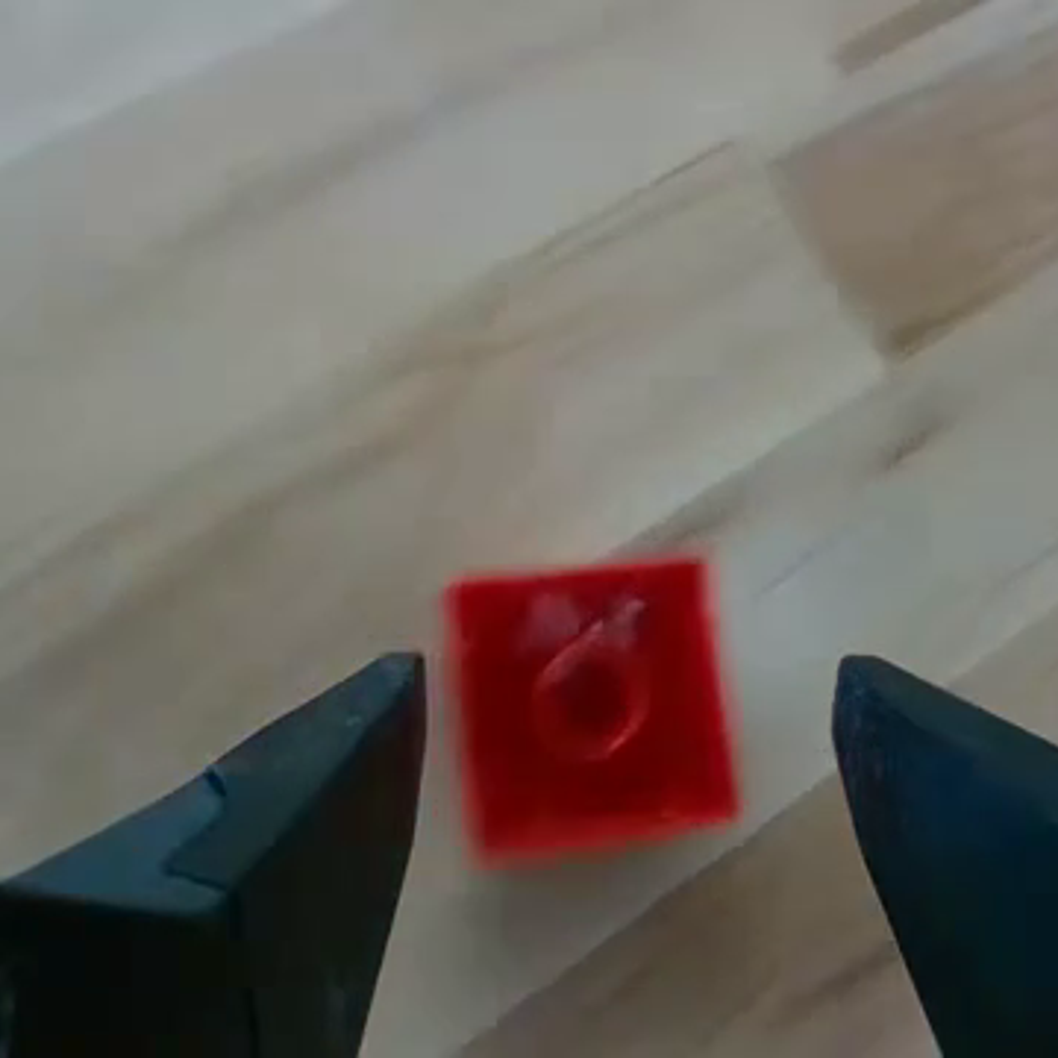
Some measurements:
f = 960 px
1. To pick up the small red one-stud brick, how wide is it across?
Close to 3.3 centimetres.
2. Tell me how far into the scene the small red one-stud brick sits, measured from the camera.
Approximately 11.5 centimetres.
